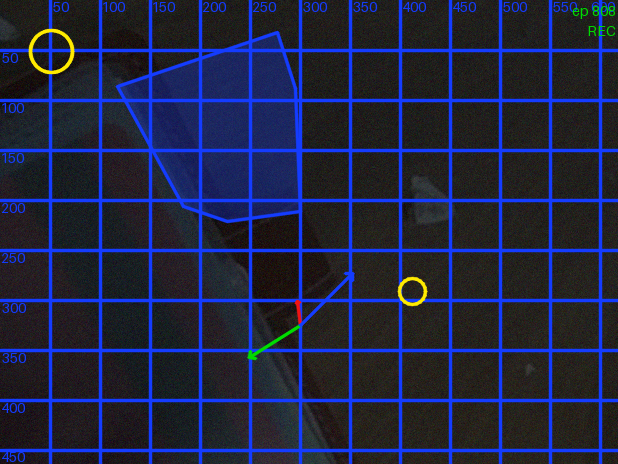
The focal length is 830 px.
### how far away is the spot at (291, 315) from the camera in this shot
~155 mm

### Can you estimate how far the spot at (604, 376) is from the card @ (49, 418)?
~198 mm

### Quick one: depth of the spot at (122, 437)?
~119 mm

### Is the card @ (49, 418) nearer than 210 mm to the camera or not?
yep

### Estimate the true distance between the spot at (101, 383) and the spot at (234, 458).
~27 mm

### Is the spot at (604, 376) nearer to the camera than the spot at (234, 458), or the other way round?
the spot at (234, 458)

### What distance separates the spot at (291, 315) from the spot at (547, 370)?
~112 mm

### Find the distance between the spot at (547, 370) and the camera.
~236 mm

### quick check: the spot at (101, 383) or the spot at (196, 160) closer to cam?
the spot at (101, 383)

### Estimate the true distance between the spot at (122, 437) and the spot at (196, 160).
~54 mm

